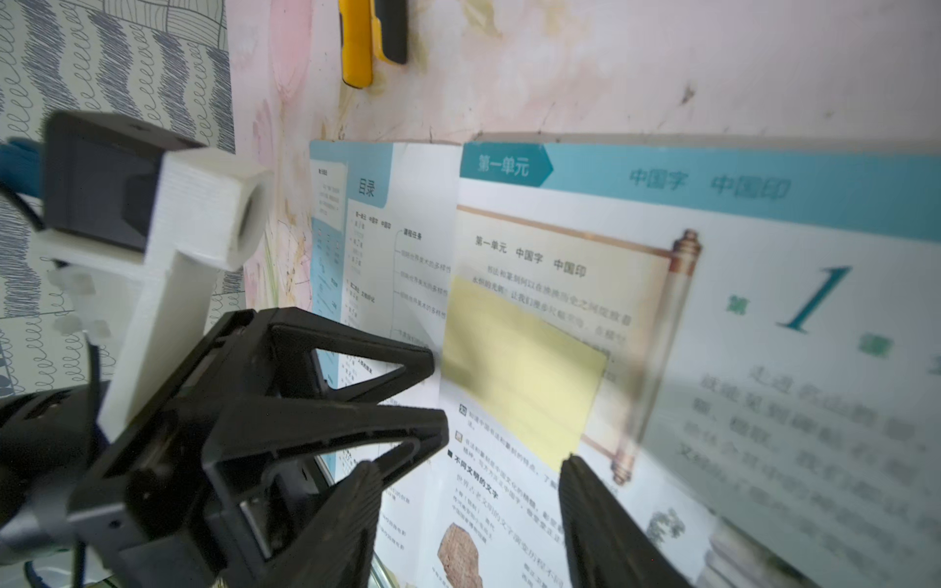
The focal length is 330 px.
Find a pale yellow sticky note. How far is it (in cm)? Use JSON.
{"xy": [531, 372], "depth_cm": 13.4}
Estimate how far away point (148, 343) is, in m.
0.11
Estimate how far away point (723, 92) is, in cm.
8.2
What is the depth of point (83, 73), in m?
0.41
